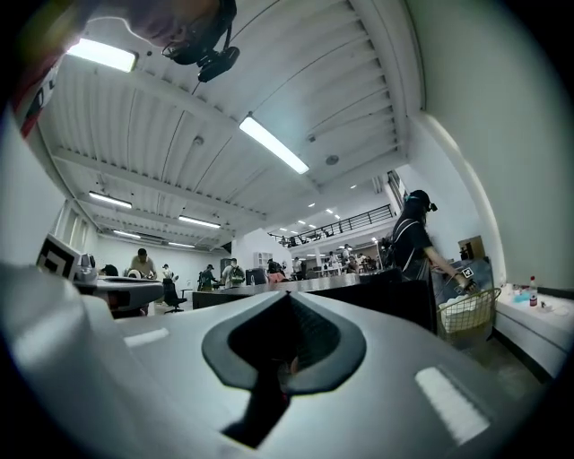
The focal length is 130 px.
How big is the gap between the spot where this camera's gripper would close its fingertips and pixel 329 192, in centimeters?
314.6

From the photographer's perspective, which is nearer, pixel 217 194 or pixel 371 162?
pixel 371 162

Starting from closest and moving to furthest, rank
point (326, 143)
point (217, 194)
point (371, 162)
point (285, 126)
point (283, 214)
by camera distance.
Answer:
point (285, 126) < point (326, 143) < point (371, 162) < point (217, 194) < point (283, 214)

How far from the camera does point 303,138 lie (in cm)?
185.1

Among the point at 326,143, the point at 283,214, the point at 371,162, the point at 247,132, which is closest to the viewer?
the point at 247,132

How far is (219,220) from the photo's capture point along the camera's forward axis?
429.4cm

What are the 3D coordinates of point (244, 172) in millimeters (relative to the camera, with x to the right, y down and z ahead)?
(-845, -1022, 2419)

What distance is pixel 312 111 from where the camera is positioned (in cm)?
144.1

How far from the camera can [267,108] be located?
136.5 cm

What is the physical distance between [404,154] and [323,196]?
1936mm

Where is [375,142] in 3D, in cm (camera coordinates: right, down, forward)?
(151.2, -146.7, 190.2)

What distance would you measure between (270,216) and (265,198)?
2.848 feet

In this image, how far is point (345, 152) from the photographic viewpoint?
7.089ft

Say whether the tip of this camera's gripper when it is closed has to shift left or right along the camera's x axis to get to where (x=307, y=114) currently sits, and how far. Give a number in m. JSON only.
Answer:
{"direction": "right", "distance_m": 0.251}

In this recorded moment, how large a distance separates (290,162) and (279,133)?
467mm

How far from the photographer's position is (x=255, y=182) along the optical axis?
273.9 centimetres

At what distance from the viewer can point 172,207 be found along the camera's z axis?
123.50 inches

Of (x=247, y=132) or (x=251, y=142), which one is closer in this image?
(x=247, y=132)

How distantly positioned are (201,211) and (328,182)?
361.9 centimetres

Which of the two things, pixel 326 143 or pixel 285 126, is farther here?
pixel 326 143

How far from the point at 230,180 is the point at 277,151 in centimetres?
140.2

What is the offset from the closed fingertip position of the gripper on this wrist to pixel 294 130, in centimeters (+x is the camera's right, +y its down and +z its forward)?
(9.2, -142.2, 159.5)

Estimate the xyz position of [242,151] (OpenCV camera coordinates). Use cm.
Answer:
(-73.5, -119.9, 194.1)

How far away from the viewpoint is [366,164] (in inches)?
96.80

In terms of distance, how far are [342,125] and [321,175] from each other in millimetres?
1180

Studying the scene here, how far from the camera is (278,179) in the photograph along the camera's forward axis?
2746mm
